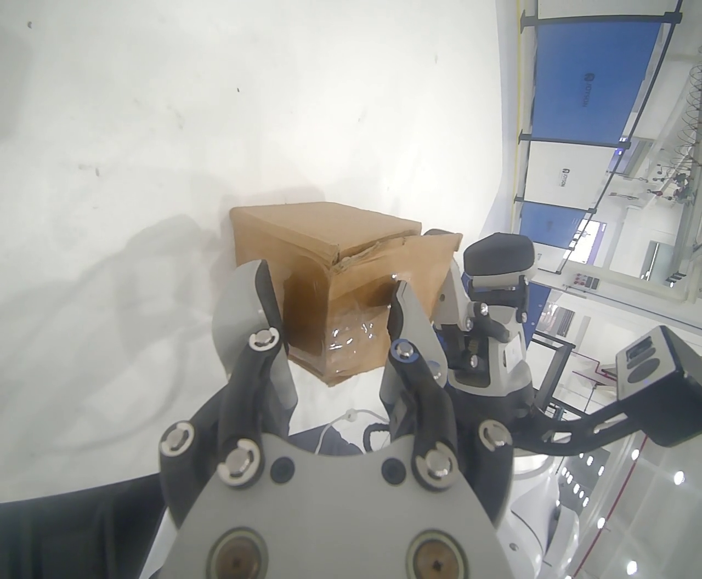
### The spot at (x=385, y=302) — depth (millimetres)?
approx. 131 mm

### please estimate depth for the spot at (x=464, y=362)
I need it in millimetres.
approx. 170 mm

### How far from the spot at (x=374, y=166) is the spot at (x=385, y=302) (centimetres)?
approx. 15.5 cm

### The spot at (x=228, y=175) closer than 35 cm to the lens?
yep

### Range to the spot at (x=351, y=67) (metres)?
approx. 0.176 m

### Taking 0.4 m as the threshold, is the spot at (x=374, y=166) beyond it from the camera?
nope

